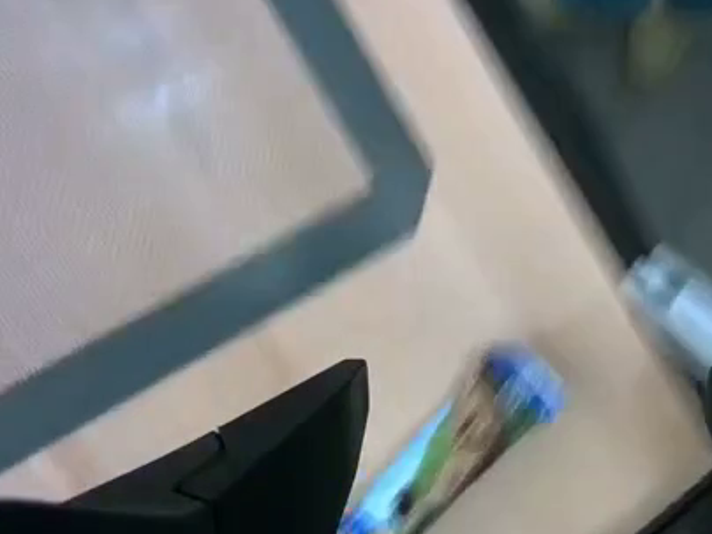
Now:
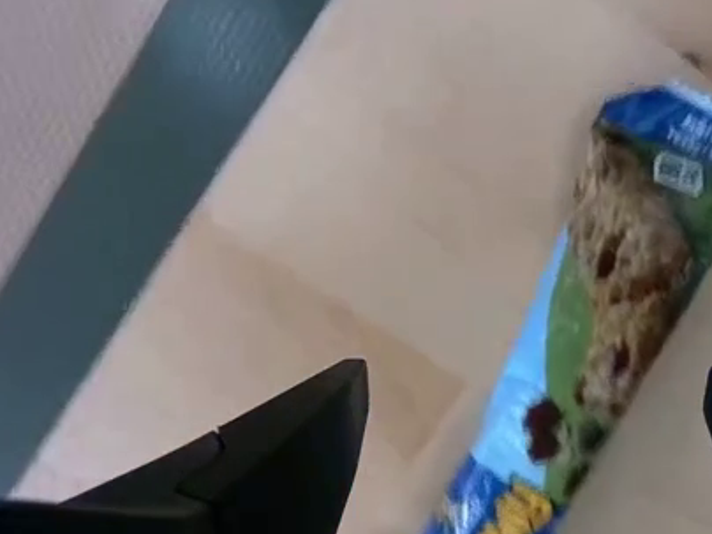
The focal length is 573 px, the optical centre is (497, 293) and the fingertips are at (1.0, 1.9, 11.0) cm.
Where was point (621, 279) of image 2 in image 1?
[467, 439]
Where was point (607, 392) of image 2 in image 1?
[440, 496]
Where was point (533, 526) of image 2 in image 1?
out of view
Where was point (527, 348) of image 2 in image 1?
[406, 462]
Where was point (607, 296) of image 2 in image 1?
[460, 446]
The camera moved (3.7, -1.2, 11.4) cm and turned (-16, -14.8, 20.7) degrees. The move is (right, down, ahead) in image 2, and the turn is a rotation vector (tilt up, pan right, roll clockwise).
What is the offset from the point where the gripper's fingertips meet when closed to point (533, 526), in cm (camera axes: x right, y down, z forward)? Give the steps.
Same point in image 1: out of view, so can't triangulate
Depth by eye ≈ 15.8 cm
Right of the camera = (x − centre x) × depth / focal length = (533 − 497) × 15.8 / 573 = 1.0 cm
Down from the camera = (y − centre y) × depth / focal length = (526 − 293) × 15.8 / 573 = 6.4 cm
From the fingertips = (right, down, depth) − fingertips = (1.0, 6.4, 15.8) − (1.0, 1.9, 11.0) = (0.0, 4.5, 4.8) cm
Between the fingers? no
